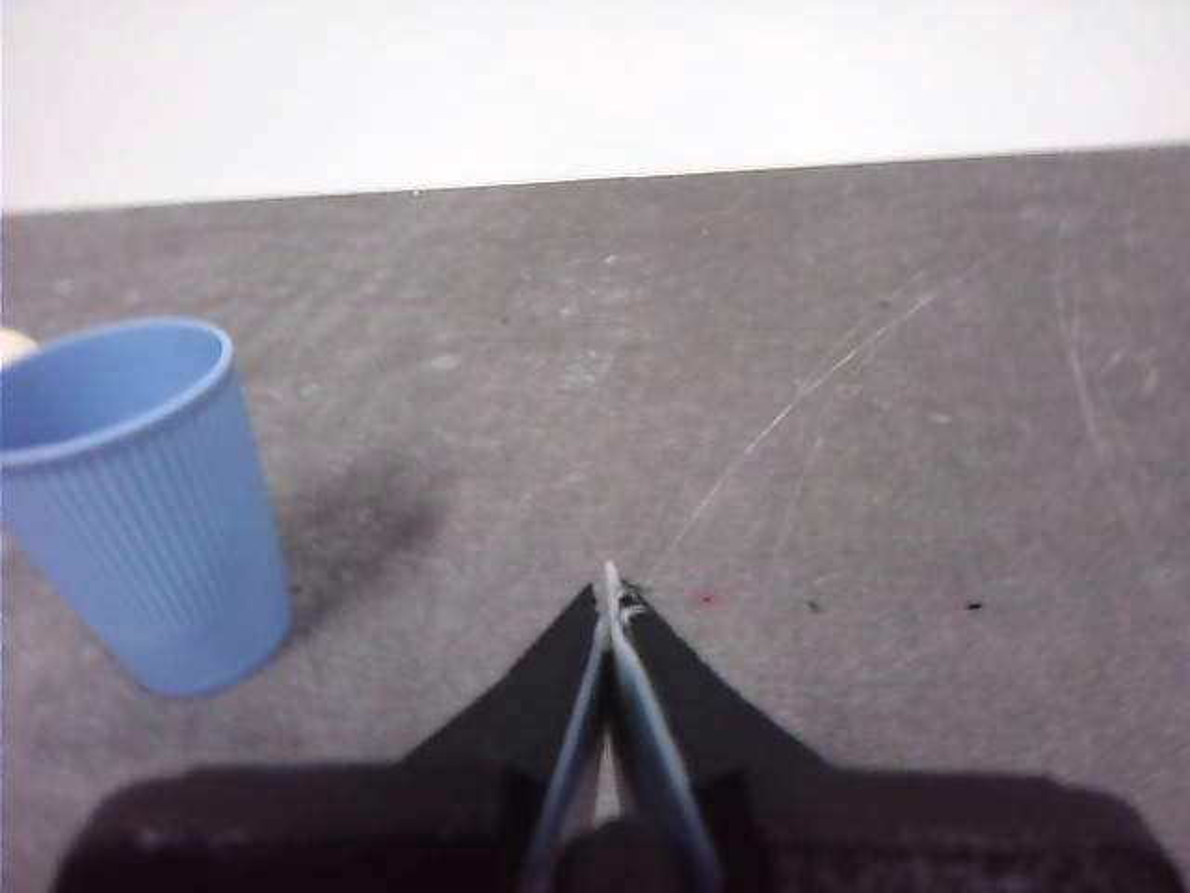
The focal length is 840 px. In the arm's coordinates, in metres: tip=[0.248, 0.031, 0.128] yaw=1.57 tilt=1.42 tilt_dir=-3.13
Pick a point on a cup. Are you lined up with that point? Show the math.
Cup: pixel (136, 499)
Going straight down, the gripper lands: below the picture
Error right in the picture ≈ -0.133 m
Error up in the picture ≈ 0.092 m
Picture right, in the arm's axes = (cos(yaw), sin(yaw)) = (cos(1.57), sin(1.57)) = (0.001, 1.000)
Picture up, in the arm's axes = (-sin(yaw), cos(yaw)) = (-1.000, 0.001)
Move = error right × picture right + error up × picture up = -0.133 × (0.001, 1.000) + 0.092 × (-1.000, 0.001) = (-0.092, -0.133) m
Goal = tip + move = (0.248, 0.031) + (-0.092, -0.133) = (0.156, -0.102) m
Distance to move = √((-0.092)² + (-0.133)²) = 0.162 m
Lined up (within 0.02 m)? 0.162 ≥ 0.02, so no
